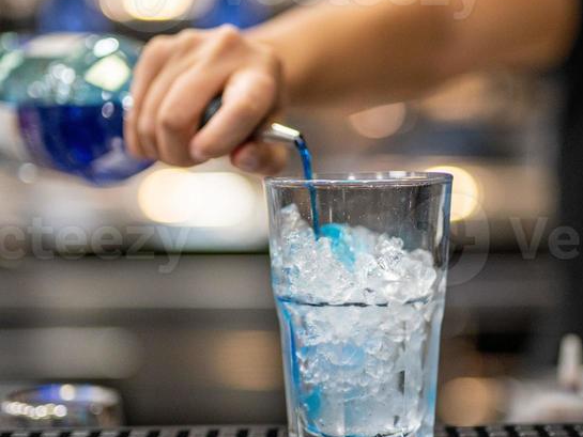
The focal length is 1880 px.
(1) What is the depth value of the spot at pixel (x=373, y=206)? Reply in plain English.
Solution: Maybe 89.3 centimetres.
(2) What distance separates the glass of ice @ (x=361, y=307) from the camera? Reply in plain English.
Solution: Depth: 89.6 centimetres.
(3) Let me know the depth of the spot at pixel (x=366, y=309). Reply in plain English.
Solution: It's 89.6 centimetres away.
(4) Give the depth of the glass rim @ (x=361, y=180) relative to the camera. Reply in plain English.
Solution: Roughly 91.5 centimetres.
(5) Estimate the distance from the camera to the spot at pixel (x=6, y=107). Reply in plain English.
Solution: Looks like 116.4 centimetres.
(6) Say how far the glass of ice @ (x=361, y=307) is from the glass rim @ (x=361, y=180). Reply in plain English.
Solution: They're about 6.4 centimetres apart.
